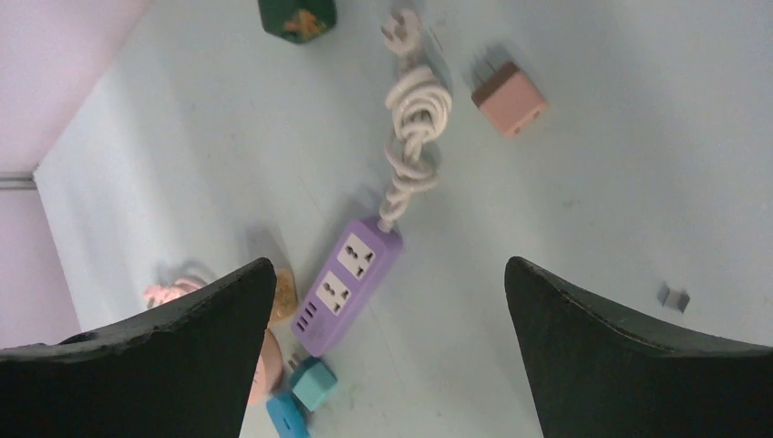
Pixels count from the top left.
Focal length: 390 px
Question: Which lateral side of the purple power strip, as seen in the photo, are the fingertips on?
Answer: right

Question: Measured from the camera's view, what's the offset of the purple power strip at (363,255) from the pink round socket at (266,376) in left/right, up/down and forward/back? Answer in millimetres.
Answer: right: 119 / up: 149 / back: 88

